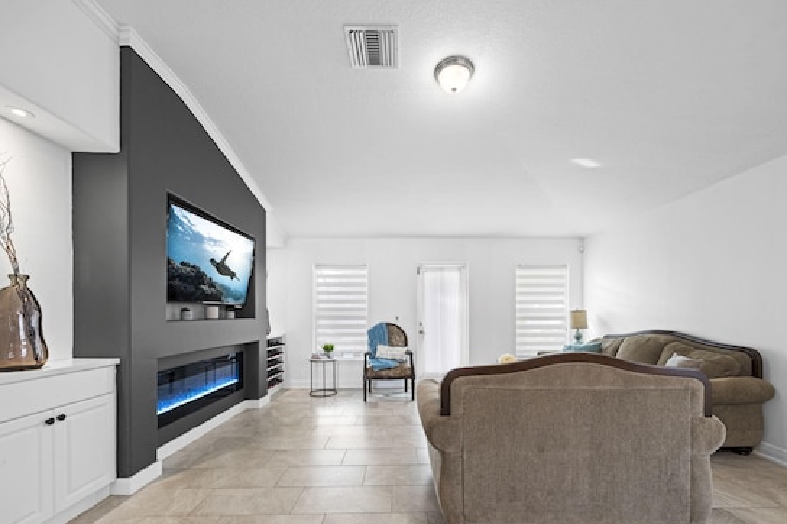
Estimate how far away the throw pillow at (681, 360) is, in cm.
376.6
